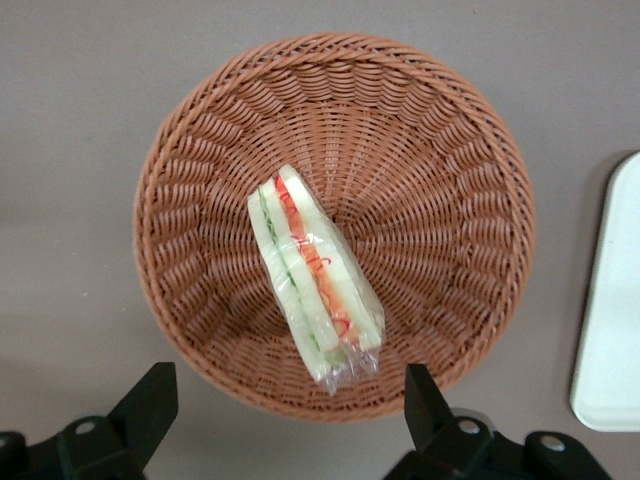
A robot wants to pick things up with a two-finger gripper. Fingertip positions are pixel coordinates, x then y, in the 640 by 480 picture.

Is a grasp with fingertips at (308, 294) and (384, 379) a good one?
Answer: No

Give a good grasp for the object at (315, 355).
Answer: [[297, 355], [385, 300]]

